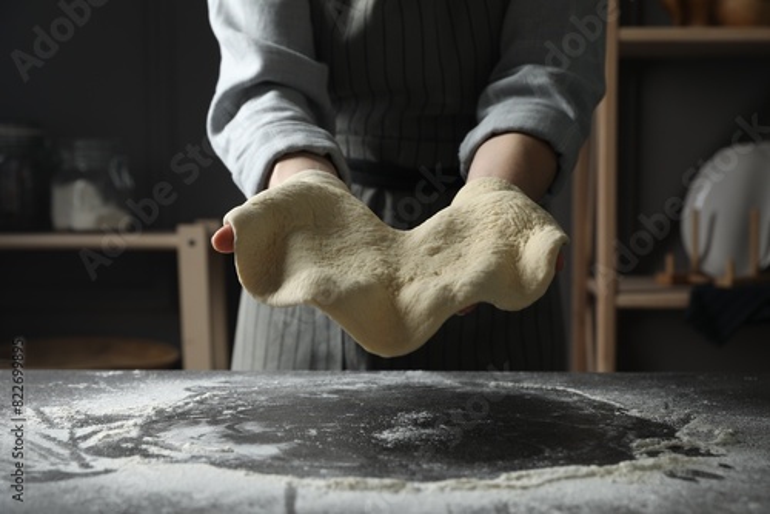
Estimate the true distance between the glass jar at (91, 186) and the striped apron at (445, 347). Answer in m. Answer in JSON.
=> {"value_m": 1.14}
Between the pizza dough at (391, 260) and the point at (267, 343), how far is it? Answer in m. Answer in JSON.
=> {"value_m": 0.43}
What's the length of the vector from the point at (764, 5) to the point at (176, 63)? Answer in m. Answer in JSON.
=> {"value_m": 1.09}
